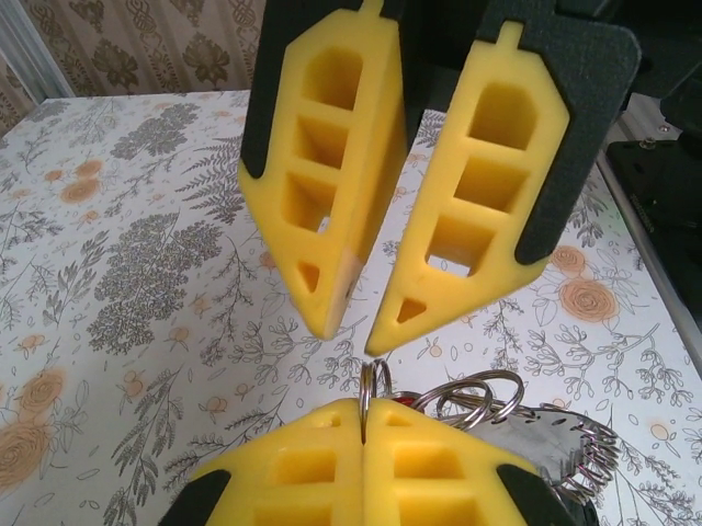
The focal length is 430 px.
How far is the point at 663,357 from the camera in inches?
10.86

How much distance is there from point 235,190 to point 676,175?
38.4cm

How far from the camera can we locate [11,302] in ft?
1.159

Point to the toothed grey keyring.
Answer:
(554, 438)

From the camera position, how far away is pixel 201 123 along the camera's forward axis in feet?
1.737

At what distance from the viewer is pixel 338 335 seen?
30.7 cm

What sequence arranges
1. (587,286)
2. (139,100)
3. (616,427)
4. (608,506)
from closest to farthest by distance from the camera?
(608,506), (616,427), (587,286), (139,100)

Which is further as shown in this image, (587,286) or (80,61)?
(80,61)

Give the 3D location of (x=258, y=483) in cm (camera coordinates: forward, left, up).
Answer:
(6.1, 1.4, -3.2)

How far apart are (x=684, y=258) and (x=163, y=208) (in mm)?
453

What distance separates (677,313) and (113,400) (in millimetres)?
395

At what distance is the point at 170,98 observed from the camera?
1.912 ft

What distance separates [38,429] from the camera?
278mm

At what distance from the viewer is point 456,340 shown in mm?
298

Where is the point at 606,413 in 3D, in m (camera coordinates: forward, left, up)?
(0.256, -0.152, -0.091)

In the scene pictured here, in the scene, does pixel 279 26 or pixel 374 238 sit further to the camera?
pixel 374 238

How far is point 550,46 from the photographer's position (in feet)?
0.227

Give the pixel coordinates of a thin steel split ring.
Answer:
(365, 385)

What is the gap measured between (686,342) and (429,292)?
29.3 cm
